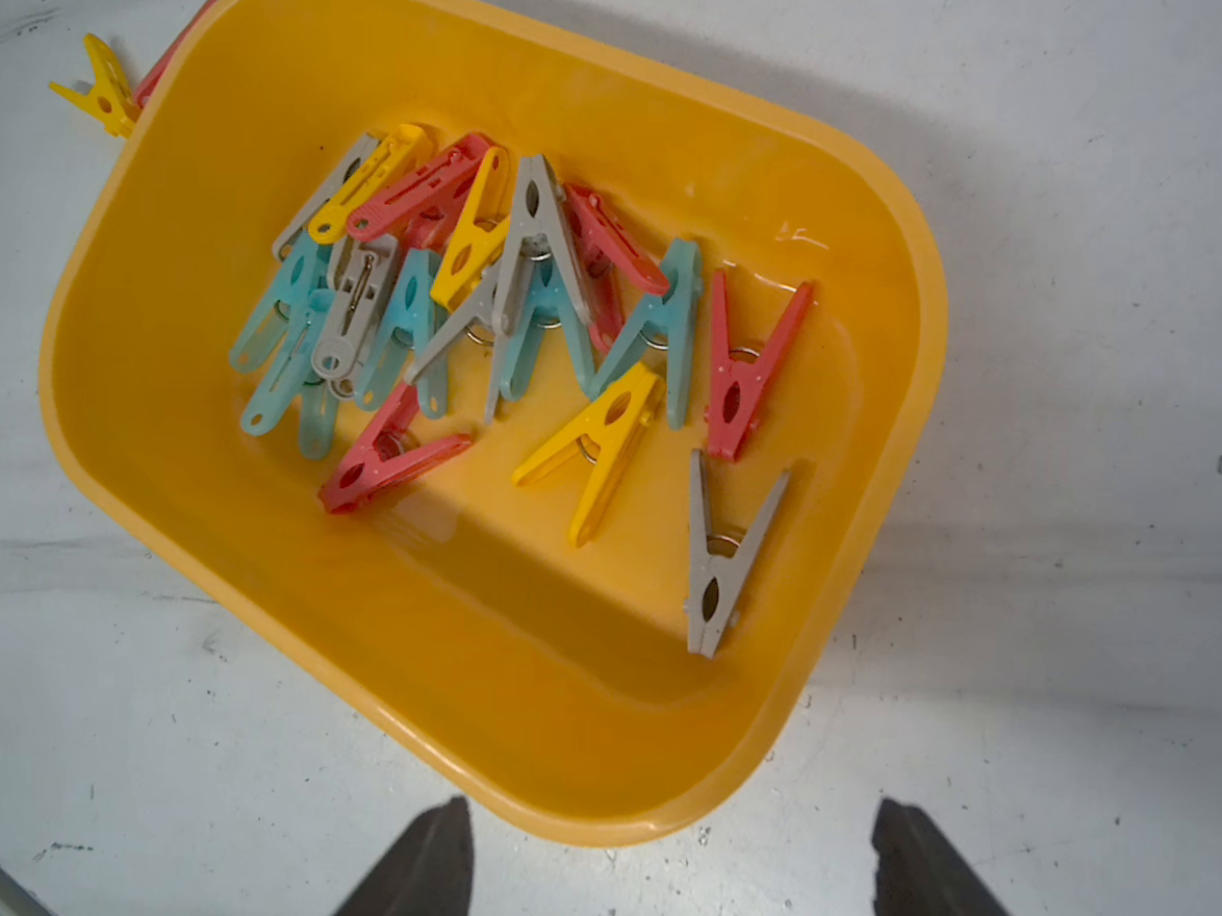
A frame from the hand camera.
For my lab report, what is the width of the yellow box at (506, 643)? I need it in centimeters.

Close to 17 centimeters.

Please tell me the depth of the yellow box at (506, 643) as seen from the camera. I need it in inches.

Maybe 9 inches.

